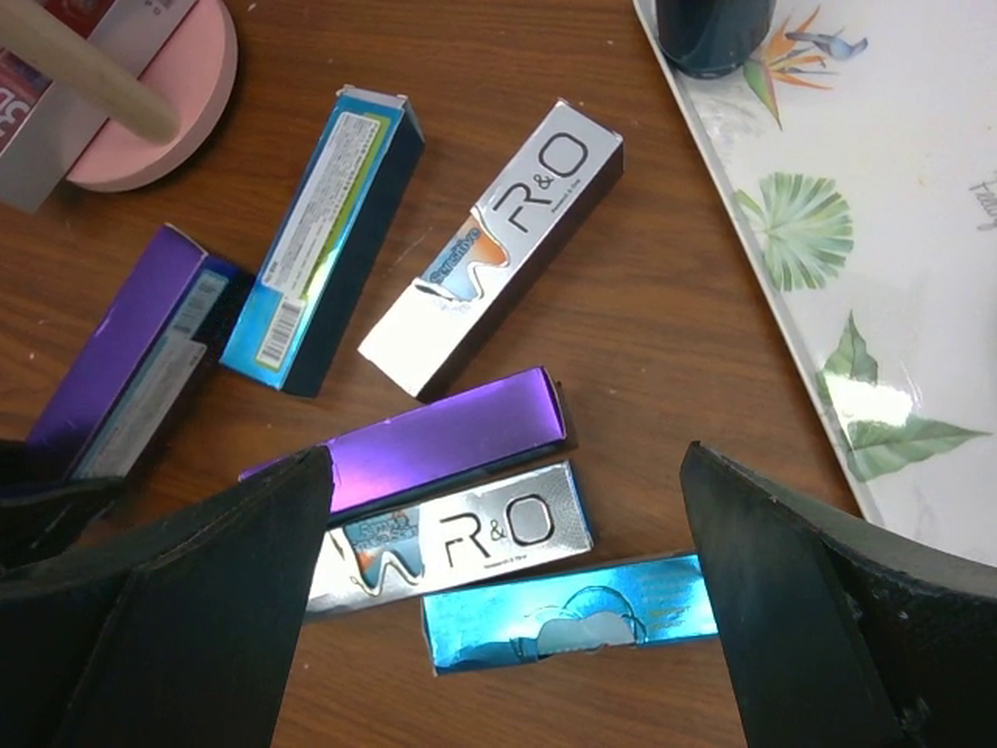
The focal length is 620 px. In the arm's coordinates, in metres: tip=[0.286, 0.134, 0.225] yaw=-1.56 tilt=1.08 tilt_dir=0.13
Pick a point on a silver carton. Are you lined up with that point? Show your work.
Silver carton: at (507, 525)
Spot straight below the gripper: (588, 484)
Error right in the image ≈ -0.039 m
Error up in the image ≈ -0.023 m
Image right, in the arm's axes = (cos(yaw), sin(yaw)) = (cos(-1.56), sin(-1.56)) = (0.011, -1.000)
Image up, in the arm's axes = (-sin(yaw), cos(yaw)) = (1.000, 0.011)
Move = error right × image right + error up × image up = -0.039 × (0.011, -1.000) + (-0.023) × (1.000, 0.011) = (-0.023, 0.039) m
Goal = tip + move = (0.286, 0.134) + (-0.023, 0.039) = (0.263, 0.173) m
Distance to move = √((-0.023)² + 0.039²) = 0.045 m
Lined up (within 0.02 m)? 0.045 ≥ 0.02, so no
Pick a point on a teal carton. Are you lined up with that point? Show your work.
Teal carton: at (296, 315)
Spot straight below the gripper: (588, 484)
Error right in the image ≈ -0.167 m
Error up in the image ≈ 0.099 m
Image right, in the arm's axes = (cos(yaw), sin(yaw)) = (cos(-1.56), sin(-1.56)) = (0.011, -1.000)
Image up, in the arm's axes = (-sin(yaw), cos(yaw)) = (1.000, 0.011)
Move = error right × image right + error up × image up = -0.167 × (0.011, -1.000) + 0.099 × (1.000, 0.011) = (0.097, 0.168) m
Goal = tip + move = (0.286, 0.134) + (0.097, 0.168) = (0.383, 0.302) m
Distance to move = √(0.097² + 0.168²) = 0.194 m
Lined up (within 0.02 m)? 0.194 ≥ 0.02, so no
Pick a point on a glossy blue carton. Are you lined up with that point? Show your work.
Glossy blue carton: at (642, 603)
Spot straight below the gripper: (588, 484)
Error right in the image ≈ 0.028 m
Error up in the image ≈ -0.058 m
Image right, in the arm's axes = (cos(yaw), sin(yaw)) = (cos(-1.56), sin(-1.56)) = (0.011, -1.000)
Image up, in the arm's axes = (-sin(yaw), cos(yaw)) = (1.000, 0.011)
Move = error right × image right + error up × image up = 0.028 × (0.011, -1.000) + (-0.058) × (1.000, 0.011) = (-0.058, -0.029) m
Goal = tip + move = (0.286, 0.134) + (-0.058, -0.029) = (0.228, 0.105) m
Distance to move = √((-0.058)² + (-0.029)²) = 0.065 m
Lined up (within 0.02 m)? 0.065 ≥ 0.02, so no
